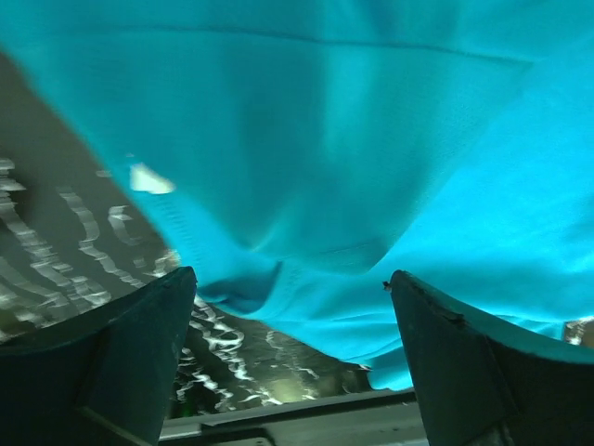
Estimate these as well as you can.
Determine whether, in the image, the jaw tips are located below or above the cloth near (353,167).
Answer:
The jaw tips appear below the cloth near (353,167) in the image.
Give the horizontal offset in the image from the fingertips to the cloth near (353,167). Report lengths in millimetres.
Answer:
26 millimetres to the right.
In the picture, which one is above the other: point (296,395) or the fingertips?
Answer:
In the picture, the fingertips are above point (296,395).
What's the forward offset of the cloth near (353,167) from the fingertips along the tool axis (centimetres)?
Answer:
It's 4.3 centimetres.
